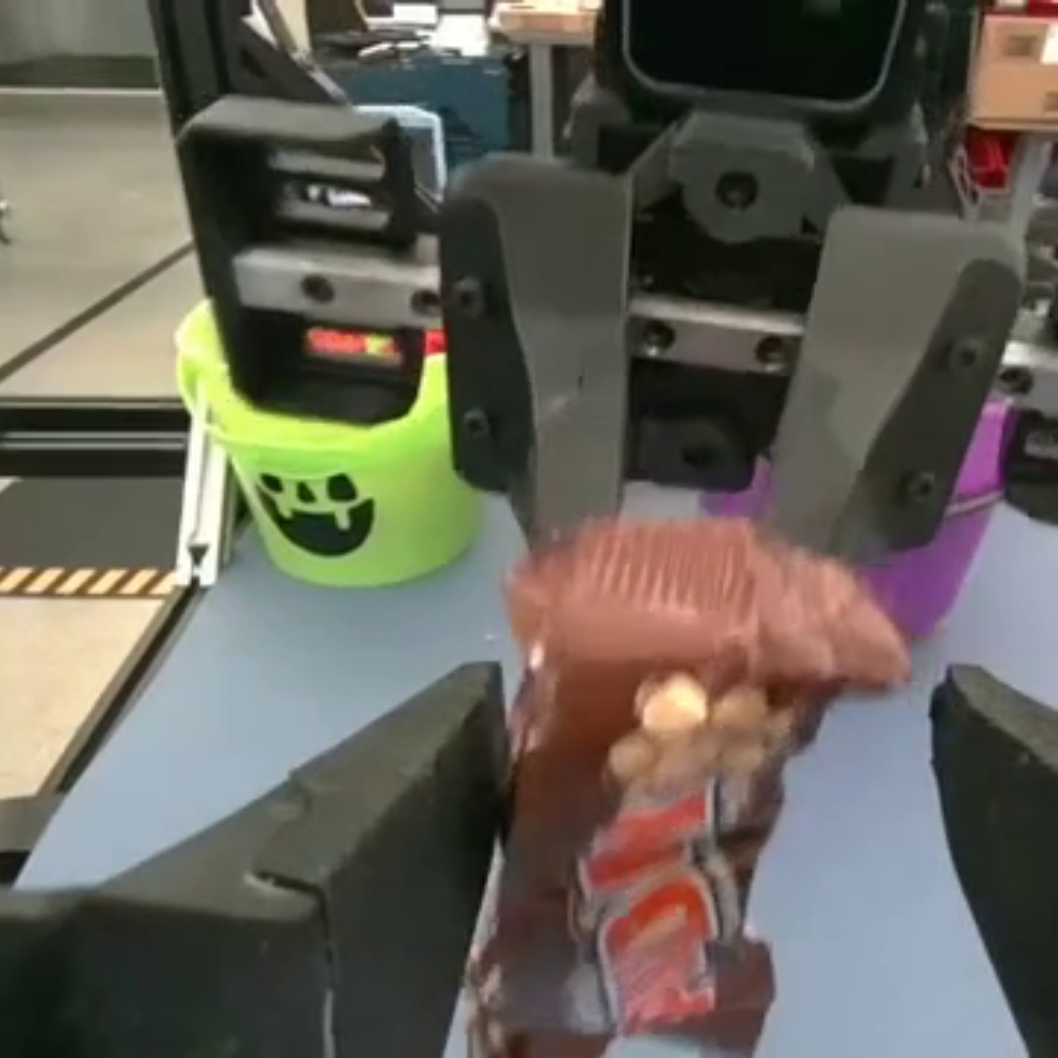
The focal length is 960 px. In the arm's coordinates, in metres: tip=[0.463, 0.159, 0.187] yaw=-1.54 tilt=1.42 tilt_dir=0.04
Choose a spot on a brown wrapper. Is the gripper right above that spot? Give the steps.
Brown wrapper: pixel (697, 633)
Going straight down, the gripper lands: below the image
Gap right in the image: about -0.004 m
Gap up in the image: about -0.020 m, after correcting for the viewing angle (in raw pixels, the point is above the landing spot)
Image right, in the arm's axes = (cos(yaw), sin(yaw)) = (cos(-1.54), sin(-1.54)) = (0.031, -1.000)
Image up, in the arm's axes = (-sin(yaw), cos(yaw)) = (1.000, 0.031)
Move = gap right * image right + gap up * image up = -0.004 * (0.031, -1.000) + (-0.020) * (1.000, 0.031) = (-0.020, 0.003) m
Target = tip + move = (0.463, 0.159) + (-0.020, 0.003) = (0.443, 0.162) m
Distance to move = sqrt((-0.020)^2 + 0.003^2) = 0.02022 m
Lined up (within 0.02 m)? 0.02022 >= 0.02, so no
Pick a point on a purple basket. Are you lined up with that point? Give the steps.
Purple basket: pixel (918, 583)
Going straight down, the gripper lands: below the image
Gap right in the image: about 0.096 m
Gap up in the image: about 0.241 m
Image right, in the arm's axes = (cos(yaw), sin(yaw)) = (cos(-1.54), sin(-1.54)) = (0.031, -1.000)
Image up, in the arm's axes = (-sin(yaw), cos(yaw)) = (1.000, 0.031)
Move = gap right * image right + gap up * image up = 0.096 * (0.031, -1.000) + 0.241 * (1.000, 0.031) = (0.244, -0.089) m
Target = tip + move = (0.463, 0.159) + (0.244, -0.089) = (0.707, 0.070) m
Distance to move = sqrt(0.244^2 + (-0.089)^2) = 0.260 m
Lined up (within 0.02 m)? 0.260 >= 0.02, so no
